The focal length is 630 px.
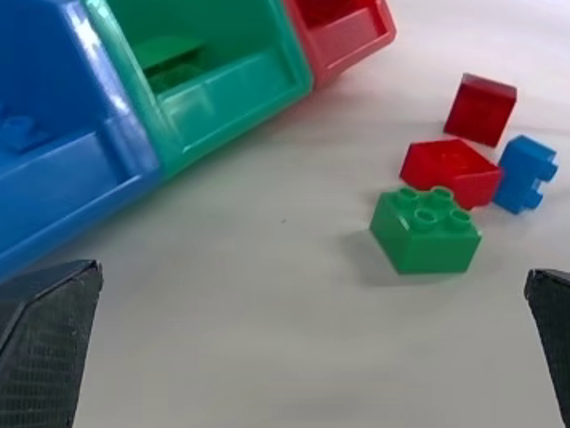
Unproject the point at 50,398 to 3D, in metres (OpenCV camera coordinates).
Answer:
(-0.030, 0.023, 0.077)

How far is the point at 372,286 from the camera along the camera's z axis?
9.70 inches

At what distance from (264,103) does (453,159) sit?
0.092 metres

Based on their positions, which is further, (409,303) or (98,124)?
(409,303)

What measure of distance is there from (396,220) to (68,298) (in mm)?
180

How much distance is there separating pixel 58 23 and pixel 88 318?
139 millimetres

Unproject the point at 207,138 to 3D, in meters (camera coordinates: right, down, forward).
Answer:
(-0.030, -0.029, 0.244)

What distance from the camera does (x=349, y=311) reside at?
232 mm

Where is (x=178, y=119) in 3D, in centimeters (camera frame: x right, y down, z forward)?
(-4.0, -3.5, 23.4)

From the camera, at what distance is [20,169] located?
17.7cm

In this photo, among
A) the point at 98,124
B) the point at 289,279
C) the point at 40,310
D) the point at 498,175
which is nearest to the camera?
the point at 40,310

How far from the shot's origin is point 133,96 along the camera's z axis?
0.214 meters

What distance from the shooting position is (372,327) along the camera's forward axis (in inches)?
8.91

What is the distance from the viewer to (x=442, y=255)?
0.250 metres

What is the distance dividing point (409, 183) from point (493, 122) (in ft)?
0.309

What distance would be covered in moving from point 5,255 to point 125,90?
73 mm

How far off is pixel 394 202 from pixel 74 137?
0.416 ft

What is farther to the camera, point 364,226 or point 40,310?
point 364,226

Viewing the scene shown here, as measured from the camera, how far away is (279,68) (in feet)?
0.985

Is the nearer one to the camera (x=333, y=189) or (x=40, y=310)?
(x=40, y=310)

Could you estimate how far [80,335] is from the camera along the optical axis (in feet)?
0.297

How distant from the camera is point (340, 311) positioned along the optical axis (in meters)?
0.231

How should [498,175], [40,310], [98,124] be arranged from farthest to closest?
[498,175] → [98,124] → [40,310]
